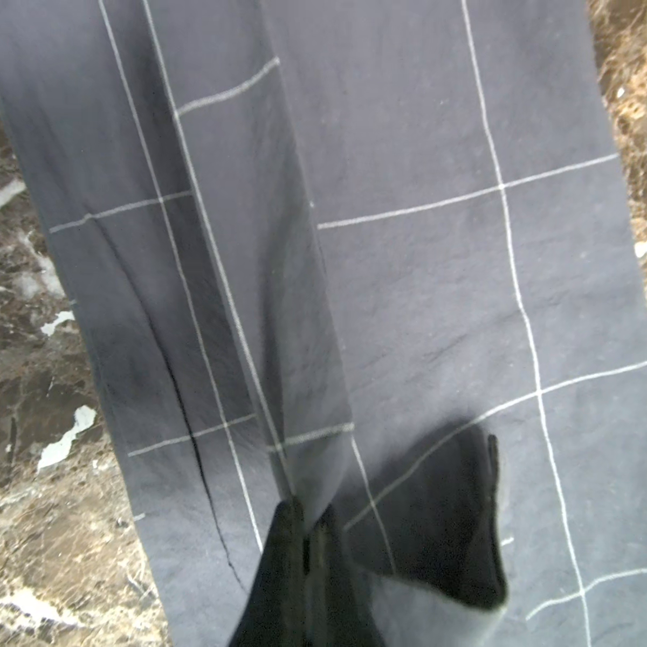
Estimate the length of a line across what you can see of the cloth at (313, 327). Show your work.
Physical size ≈ 23.7 cm
Edge pixels: (94, 373), (635, 260)
Apparent size = √((635 − 94)² + (373 − 260)²) = 553 px
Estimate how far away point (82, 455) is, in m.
0.145
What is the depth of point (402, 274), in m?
0.131
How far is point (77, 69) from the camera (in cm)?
13.4
